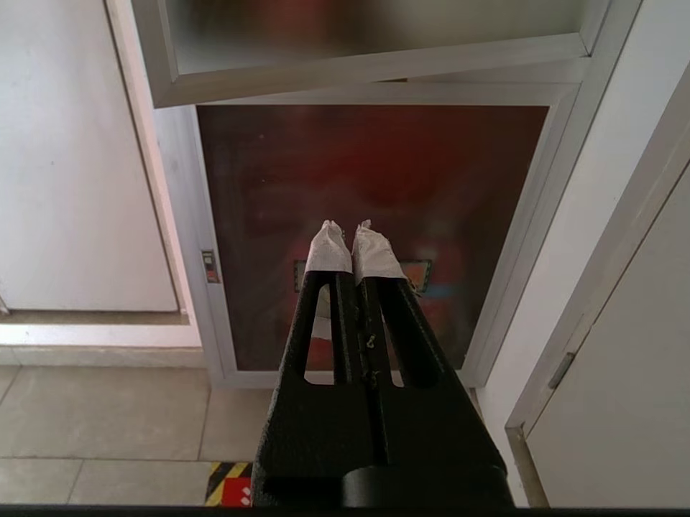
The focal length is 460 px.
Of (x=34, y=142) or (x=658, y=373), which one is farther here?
(x=34, y=142)

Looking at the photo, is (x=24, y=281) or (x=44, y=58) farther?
(x=24, y=281)

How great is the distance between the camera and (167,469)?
1149 mm

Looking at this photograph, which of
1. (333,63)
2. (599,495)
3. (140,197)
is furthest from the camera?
(140,197)

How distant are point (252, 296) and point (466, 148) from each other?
1.673ft

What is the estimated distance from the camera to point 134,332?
4.232 ft

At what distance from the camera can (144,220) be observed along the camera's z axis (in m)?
1.081

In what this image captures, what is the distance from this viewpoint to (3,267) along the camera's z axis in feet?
3.798

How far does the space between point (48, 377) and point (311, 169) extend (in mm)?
1120

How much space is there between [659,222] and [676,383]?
0.202m

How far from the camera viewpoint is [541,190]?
31.71 inches

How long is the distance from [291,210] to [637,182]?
51.9 centimetres

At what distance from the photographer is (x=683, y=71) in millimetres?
545

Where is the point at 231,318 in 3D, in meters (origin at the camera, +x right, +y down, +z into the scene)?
(-0.253, 0.132, 1.003)

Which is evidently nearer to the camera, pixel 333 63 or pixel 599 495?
pixel 333 63

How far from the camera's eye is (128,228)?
109.4cm

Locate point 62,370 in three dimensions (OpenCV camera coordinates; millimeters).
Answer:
(-865, 344, 1340)

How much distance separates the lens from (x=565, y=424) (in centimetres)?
85.4

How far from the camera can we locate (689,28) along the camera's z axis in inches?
21.03

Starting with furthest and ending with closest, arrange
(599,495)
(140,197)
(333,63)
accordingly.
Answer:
(140,197) → (599,495) → (333,63)

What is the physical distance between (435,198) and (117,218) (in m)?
0.749

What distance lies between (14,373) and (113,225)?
655mm

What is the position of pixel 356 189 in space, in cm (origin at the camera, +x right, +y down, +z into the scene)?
(1.8, -12.0, 80.7)
